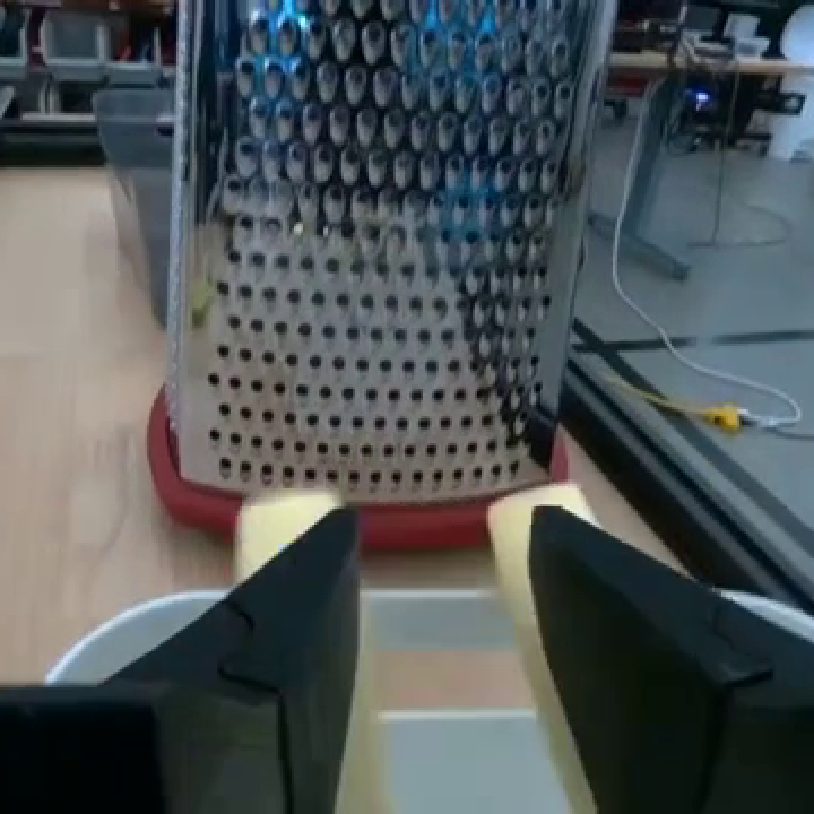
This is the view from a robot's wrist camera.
Does the gripper overshoot the grater at x=380, y=150 with its fingertips when it advances 3 in in its pointing direction? (yes/no)
no
In terms of the image's left and right, which way does the grater at x=380, y=150 go to reach the pale yellow handle at x=512, y=512?
right
As seen in this image, should the gripper go down or up to get clear of the grater at x=380, y=150?
down
Judging by the image, which way, down or up, should the grater at x=380, y=150 go to reach the pale yellow handle at x=512, y=512?
down
Suppose the grater at x=380, y=150 doesn't move. Would the pale yellow handle at x=512, y=512 have to travel farther from the camera or closer to the camera to reach it?
farther
